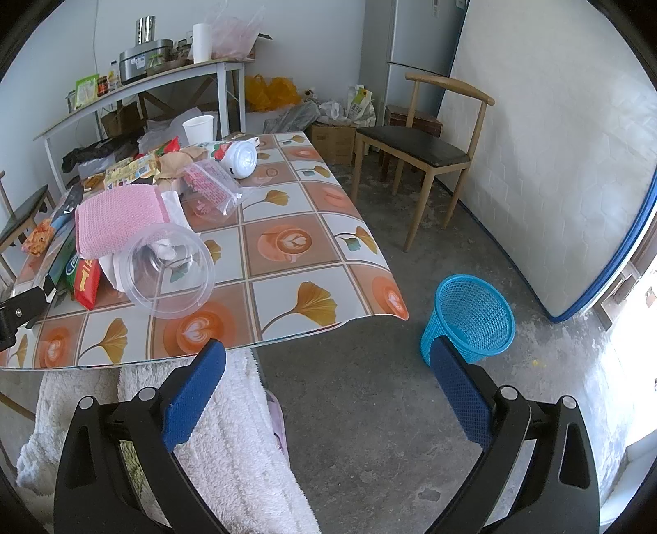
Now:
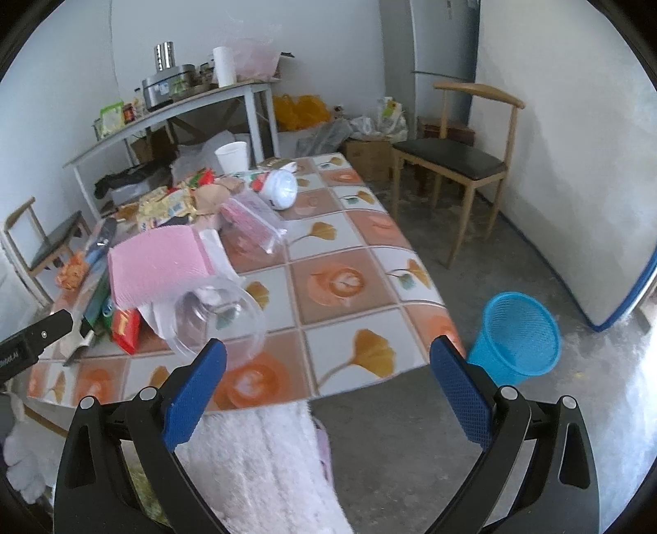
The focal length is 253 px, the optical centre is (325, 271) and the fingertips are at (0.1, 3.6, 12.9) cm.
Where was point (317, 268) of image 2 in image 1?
[268, 228]
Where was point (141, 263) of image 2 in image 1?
[106, 215]
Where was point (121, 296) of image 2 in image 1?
[85, 246]
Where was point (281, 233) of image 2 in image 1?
[237, 197]
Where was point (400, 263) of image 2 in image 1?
[348, 228]
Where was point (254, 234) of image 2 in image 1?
[212, 196]
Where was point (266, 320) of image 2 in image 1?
[216, 272]
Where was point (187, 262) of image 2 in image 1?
[147, 215]
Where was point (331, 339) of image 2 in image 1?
[275, 289]
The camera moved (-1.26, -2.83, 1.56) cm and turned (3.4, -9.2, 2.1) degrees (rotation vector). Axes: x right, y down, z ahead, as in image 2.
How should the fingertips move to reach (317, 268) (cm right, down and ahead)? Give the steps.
Same point in image 1: (268, 228)
Lens distortion: small
With the camera's turn undone = (268, 228) rotated by (-3.4, 9.2, -2.1) degrees = (309, 245)
Shift in y = 245 − 268 = -23 px
Pixels from centre = 245 − 271 = -26 px
Depth = (focal length × move down − pixels from centre × move ahead) ÷ shift = (253 × (-2.83) − (-26) × 1.56) ÷ (-23) = (-715.99 − (-40.56)) ÷ (-23) = -675.43 ÷ (-23) = 29.4 cm
Right of the camera = (x − centre x) × depth ÷ focal length = (317 − 325) × 29.4 ÷ 253 = -0.9 cm
Down from the camera = (y − centre y) × depth ÷ focal length = (268 − 271) × 29.4 ÷ 253 = -0.3 cm
From the fingertips = (right, down, depth) − fingertips = (-0.9, -0.3, 29.4) − (0.1, 3.6, 12.9) = (-1.0, -3.9, 16.5) cm
Would the fingertips close on that exact spot? no
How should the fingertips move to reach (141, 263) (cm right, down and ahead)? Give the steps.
Same point in image 1: (106, 215)
Lens distortion: too large to triangulate
Estimated depth ≈ 19.5 cm
Right of the camera ≈ -17.5 cm
Down from the camera ≈ -0.8 cm
From the fingertips = (right, down, depth) − fingertips = (-17.5, -0.8, 19.5) − (0.1, 3.6, 12.9) = (-17.6, -4.4, 6.6) cm
Would the fingertips close on that exact spot? no
